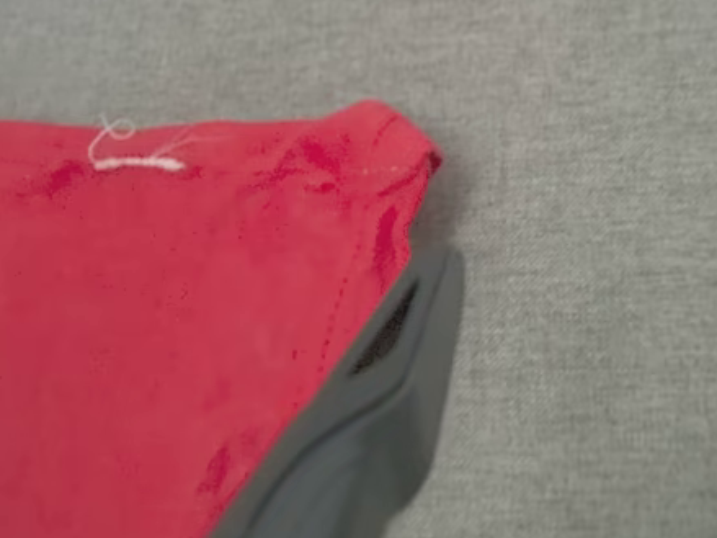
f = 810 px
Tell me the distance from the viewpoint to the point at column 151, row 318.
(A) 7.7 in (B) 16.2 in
A
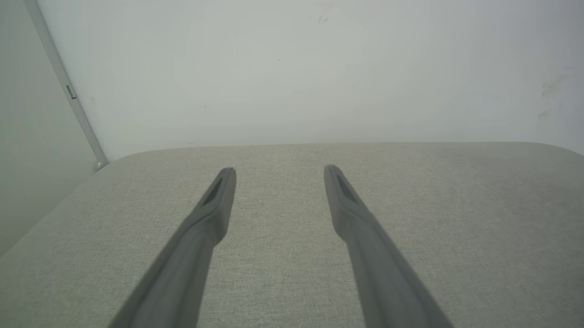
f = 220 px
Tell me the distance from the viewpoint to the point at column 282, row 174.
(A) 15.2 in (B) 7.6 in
A
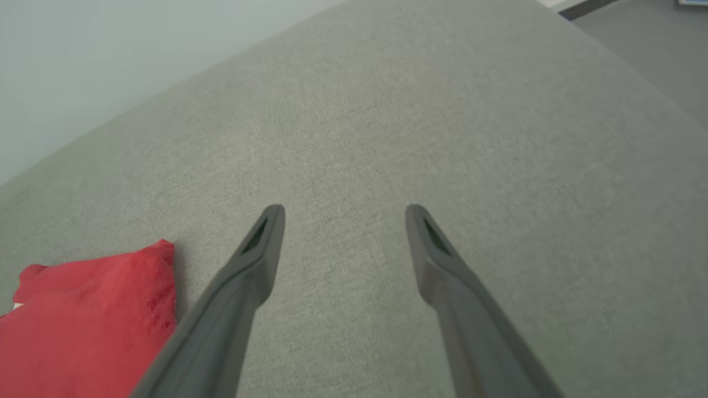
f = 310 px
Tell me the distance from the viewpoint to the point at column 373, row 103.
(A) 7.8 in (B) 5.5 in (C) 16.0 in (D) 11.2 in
D
